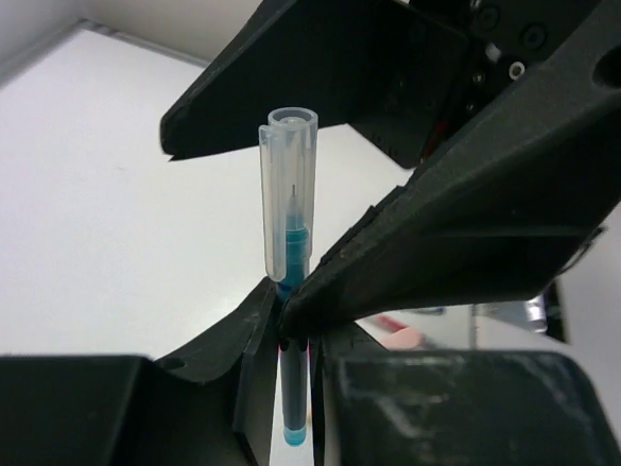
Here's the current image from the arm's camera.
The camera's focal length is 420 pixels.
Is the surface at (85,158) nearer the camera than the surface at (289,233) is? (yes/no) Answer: no
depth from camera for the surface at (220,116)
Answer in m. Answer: 0.131 metres
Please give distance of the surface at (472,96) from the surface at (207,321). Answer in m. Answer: 0.360 metres
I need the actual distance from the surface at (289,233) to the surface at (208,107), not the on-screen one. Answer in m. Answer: 0.051 metres
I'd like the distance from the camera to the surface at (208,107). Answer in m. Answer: 0.127 metres
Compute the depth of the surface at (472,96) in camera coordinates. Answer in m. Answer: 0.140 metres
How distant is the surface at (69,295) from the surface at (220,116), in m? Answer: 0.372 metres
